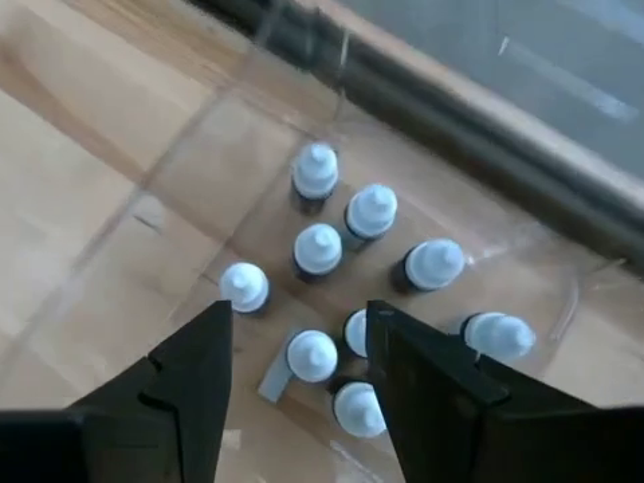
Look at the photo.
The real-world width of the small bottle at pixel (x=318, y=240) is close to 18 mm.
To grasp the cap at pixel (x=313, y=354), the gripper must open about 18 mm.
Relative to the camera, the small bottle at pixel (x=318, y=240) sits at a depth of 158 mm.
